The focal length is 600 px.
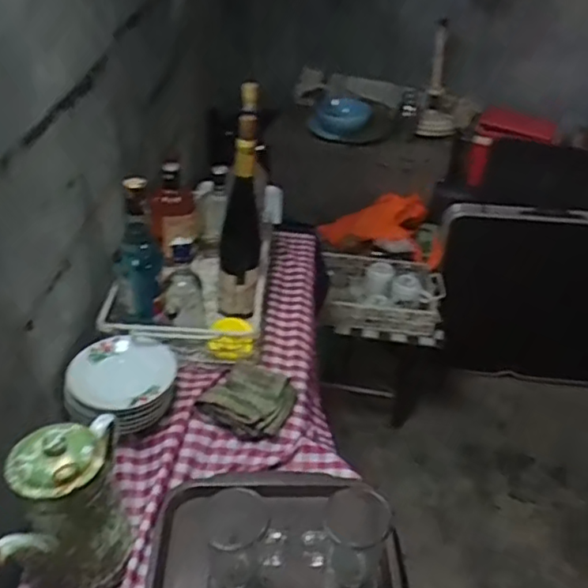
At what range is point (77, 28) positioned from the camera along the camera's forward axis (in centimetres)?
86.6

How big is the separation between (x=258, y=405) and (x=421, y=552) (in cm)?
93.2

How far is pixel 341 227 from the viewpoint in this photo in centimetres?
180.2

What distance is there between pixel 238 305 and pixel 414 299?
0.713 meters

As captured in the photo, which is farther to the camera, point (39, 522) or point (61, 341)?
point (61, 341)

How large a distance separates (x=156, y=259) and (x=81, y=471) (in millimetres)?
375

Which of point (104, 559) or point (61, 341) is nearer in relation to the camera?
point (104, 559)

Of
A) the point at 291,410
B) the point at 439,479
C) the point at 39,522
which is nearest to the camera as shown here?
the point at 39,522

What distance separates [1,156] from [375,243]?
4.066ft

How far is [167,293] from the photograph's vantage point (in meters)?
0.943

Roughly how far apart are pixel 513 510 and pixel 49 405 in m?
1.366

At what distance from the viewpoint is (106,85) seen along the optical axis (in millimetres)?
1004

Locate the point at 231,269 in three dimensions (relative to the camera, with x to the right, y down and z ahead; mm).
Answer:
(-103, -41, 1002)

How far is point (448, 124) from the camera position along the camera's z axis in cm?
188.2

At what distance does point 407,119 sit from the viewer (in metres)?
1.858

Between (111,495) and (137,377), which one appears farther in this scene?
(137,377)

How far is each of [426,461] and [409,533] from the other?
27.3 centimetres

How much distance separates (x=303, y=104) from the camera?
211.3cm

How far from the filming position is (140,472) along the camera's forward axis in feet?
2.751

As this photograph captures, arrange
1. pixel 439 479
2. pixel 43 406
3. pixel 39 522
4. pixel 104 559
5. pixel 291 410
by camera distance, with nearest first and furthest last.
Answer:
pixel 39 522 < pixel 104 559 < pixel 43 406 < pixel 291 410 < pixel 439 479

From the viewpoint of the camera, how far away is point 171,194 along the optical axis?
3.724 ft

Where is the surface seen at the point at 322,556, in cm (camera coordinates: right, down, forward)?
(3.3, 30.2, 69.5)

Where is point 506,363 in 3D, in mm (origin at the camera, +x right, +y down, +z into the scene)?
(782, 258, 2226)
